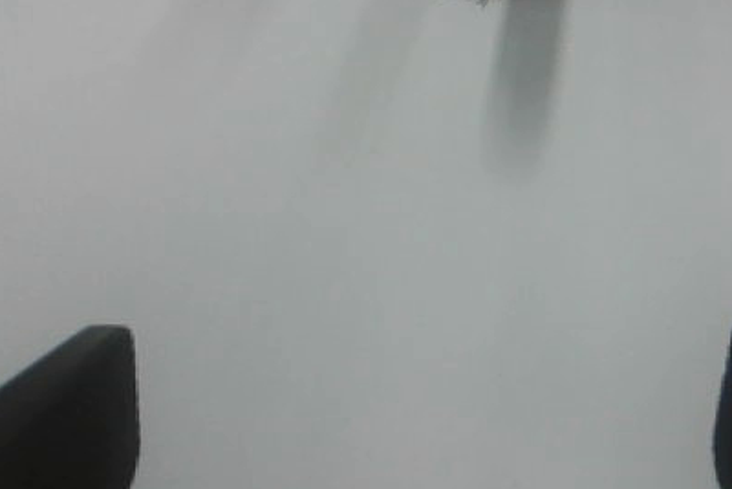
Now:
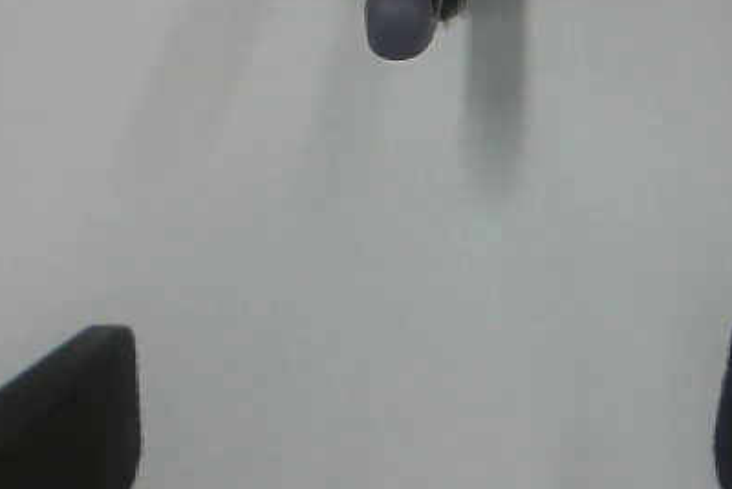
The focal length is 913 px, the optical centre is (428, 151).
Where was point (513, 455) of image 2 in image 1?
[499, 428]
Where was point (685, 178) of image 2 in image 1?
[707, 185]
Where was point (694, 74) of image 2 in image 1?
[728, 87]
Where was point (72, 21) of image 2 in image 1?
out of view
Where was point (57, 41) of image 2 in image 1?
out of view
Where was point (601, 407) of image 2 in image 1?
[595, 394]
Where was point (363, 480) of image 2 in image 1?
[340, 429]
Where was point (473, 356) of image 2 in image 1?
[470, 323]
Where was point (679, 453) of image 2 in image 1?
[671, 452]
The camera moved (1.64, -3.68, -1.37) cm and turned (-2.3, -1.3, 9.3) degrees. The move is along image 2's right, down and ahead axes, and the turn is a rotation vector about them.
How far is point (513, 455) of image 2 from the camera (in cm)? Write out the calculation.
Same point in image 1: (499, 428)
Lens distortion: small
With the camera's turn undone = (499, 428) rotated by (2.3, 1.3, -9.3) degrees = (559, 373)
Disparity in y = 373 − 455 = -82 px
Pixels from centre = 373 − 151 = 222 px
Depth = (focal length × move down − pixels from centre × move ahead) / disparity = (913 × (-3.68) − 222 × (-1.37)) / (-82) = (-3359.84 − (-304.14)) / (-82) = -3055.7 / (-82) = 37.3 cm
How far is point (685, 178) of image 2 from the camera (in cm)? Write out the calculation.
Same point in image 1: (707, 185)
Lens distortion: small
With the camera's turn undone = (707, 185) rotated by (2.3, 1.3, -9.3) degrees = (729, 101)
Disparity in y = 101 − 178 = -77 px
Pixels from centre = 101 − 151 = -50 px
Depth = (focal length × move down − pixels from centre × move ahead) / disparity = (913 × (-3.68) − (-50) × (-1.37)) / (-77) = (-3359.84 − 68.5) / (-77) = -3428.34 / (-77) = 44.5 cm
